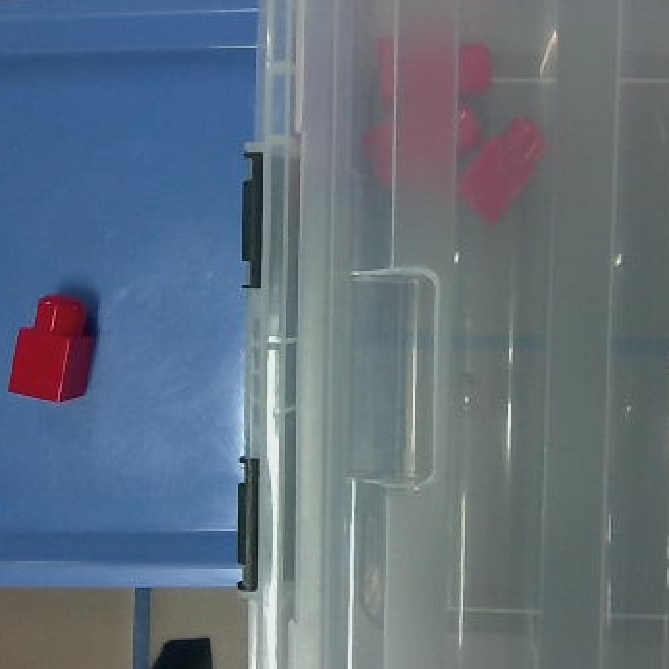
<question>Check the length of the red block. (in inches) Use a full sentence.</question>
<answer>The estimate for the length of the red block is 2.4 inches.</answer>
<question>How about the red block, does it exceed 1 inch across? Write 1 for yes and 0 for no.</question>
<answer>1</answer>
<question>Quick one: depth of the red block? (in inches) Use a full sentence.</question>
<answer>In camera coordinates, the red block has a depth of 19.3 inches.</answer>
